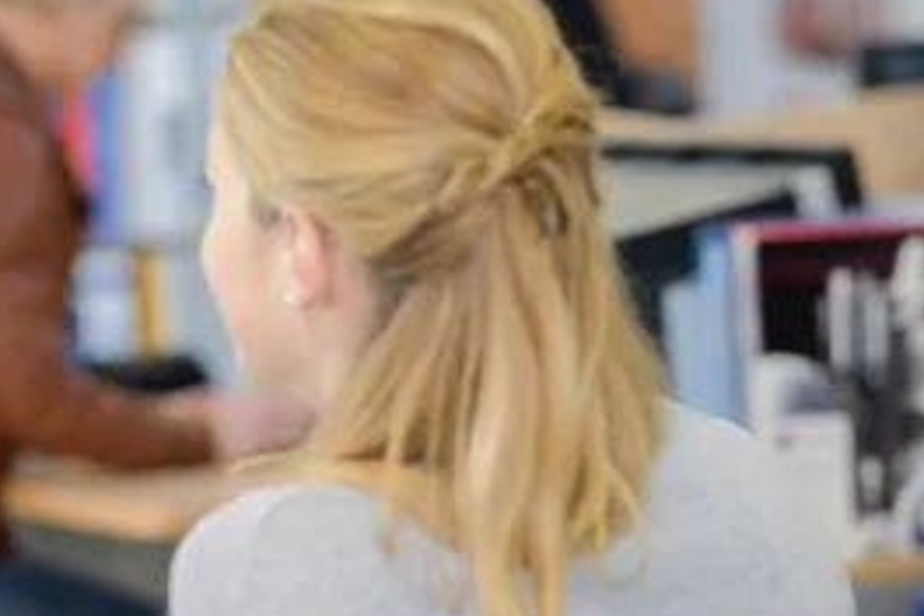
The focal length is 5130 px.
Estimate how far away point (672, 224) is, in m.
4.908
